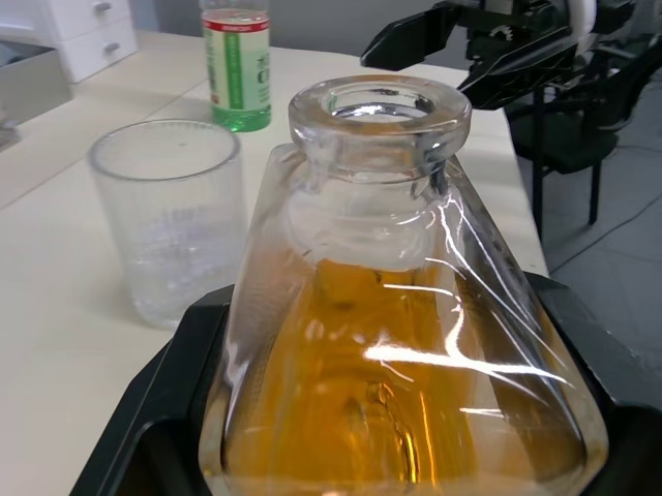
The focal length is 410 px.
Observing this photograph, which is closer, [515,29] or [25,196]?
[515,29]

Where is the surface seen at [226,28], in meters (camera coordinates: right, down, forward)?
(-0.095, -0.200, 0.372)

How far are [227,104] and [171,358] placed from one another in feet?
1.289

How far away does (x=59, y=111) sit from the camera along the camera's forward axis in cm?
44.2

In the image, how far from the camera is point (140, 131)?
0.210 m

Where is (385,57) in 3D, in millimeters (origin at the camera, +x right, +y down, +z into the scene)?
(35, -119, 258)

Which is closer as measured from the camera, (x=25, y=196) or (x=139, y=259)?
(x=139, y=259)

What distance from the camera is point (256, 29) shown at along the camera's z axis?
38.2 centimetres

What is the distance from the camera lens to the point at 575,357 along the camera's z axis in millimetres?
63

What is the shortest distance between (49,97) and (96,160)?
0.342 meters

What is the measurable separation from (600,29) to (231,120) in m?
0.319

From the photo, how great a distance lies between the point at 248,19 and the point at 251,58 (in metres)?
0.034

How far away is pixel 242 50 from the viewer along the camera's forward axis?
15.15 inches

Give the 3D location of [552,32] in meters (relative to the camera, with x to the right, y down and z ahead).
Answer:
(0.112, -0.108, 0.205)

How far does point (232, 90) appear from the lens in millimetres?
405

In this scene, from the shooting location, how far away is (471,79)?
0.192 m

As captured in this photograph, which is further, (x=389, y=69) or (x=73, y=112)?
(x=73, y=112)

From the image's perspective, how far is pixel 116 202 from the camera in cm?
18.0

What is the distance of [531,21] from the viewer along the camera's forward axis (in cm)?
23.1

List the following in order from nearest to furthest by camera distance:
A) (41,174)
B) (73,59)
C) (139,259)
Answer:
(139,259)
(41,174)
(73,59)

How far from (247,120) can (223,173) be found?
0.841ft

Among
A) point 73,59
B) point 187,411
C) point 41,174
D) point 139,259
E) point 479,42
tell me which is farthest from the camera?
point 73,59

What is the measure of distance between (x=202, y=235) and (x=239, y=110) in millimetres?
258
